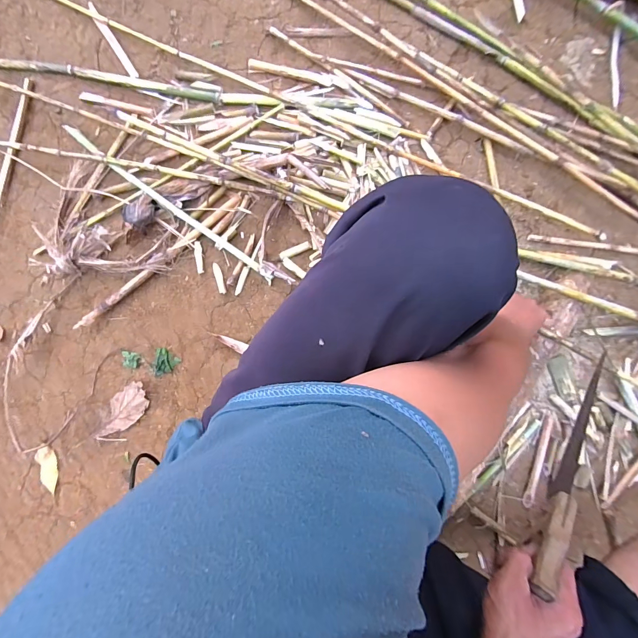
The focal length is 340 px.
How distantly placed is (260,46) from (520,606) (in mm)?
987

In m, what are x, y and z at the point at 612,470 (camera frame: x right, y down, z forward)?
(0.534, 0.273, 0.644)

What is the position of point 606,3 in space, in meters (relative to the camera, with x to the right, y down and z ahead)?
(0.553, -0.609, 0.622)

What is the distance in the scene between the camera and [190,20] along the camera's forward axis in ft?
2.335

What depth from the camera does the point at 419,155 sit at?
674 millimetres

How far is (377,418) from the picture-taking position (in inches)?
6.34

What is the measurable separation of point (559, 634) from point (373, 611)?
15.20 inches

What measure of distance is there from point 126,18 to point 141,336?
721 millimetres

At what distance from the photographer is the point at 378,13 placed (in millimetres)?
670

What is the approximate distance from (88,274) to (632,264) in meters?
1.114

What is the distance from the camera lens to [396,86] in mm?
666

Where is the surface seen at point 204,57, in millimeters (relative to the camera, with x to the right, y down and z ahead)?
(-253, -577, 704)

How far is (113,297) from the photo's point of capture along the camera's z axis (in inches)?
28.02

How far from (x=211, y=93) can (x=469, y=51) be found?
0.540 m

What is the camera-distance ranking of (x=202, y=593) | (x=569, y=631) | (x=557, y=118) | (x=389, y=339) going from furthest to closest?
(x=557, y=118), (x=569, y=631), (x=389, y=339), (x=202, y=593)

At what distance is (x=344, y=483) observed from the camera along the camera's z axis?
11.7 centimetres

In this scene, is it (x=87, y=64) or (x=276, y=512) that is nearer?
(x=276, y=512)

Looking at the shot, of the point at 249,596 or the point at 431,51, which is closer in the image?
the point at 249,596

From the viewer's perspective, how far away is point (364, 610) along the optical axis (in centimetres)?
9.6

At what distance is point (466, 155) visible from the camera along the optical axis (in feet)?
2.179

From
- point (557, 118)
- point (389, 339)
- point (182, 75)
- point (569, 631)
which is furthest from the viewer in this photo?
point (182, 75)

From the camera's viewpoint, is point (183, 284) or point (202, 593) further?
point (183, 284)

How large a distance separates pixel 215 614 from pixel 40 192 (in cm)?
97.5
